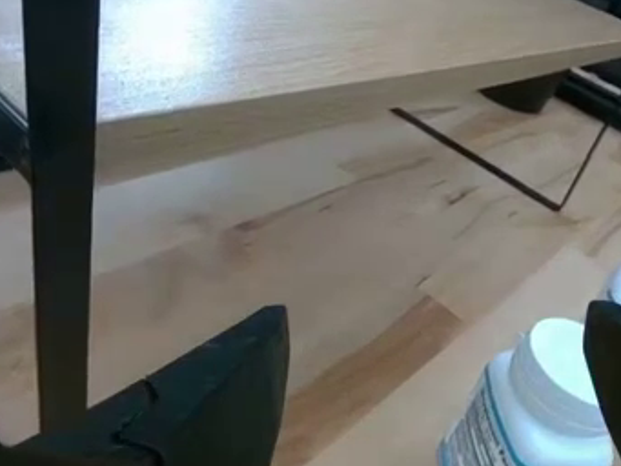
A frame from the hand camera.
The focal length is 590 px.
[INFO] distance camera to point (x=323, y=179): 410 millimetres
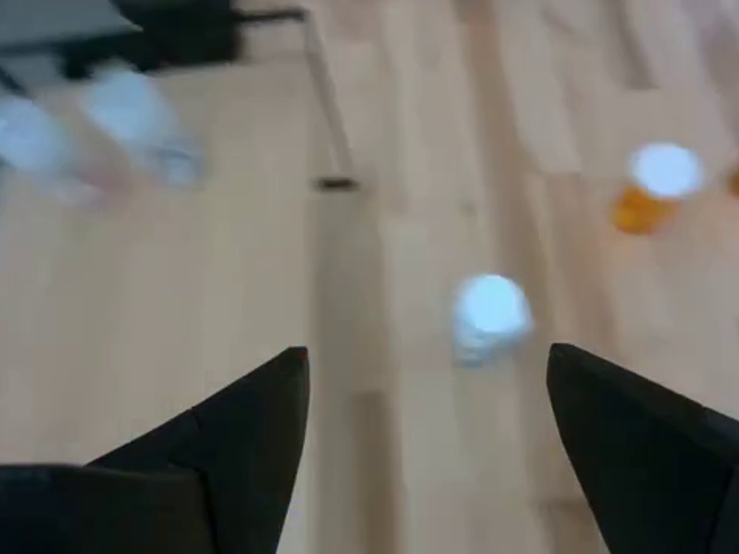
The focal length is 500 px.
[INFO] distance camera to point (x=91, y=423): 307 millimetres
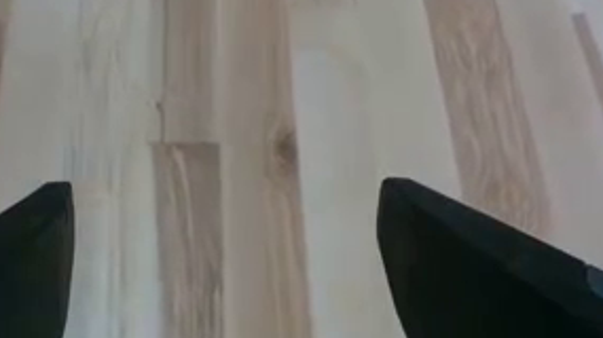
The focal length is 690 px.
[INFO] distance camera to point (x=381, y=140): 407 millimetres
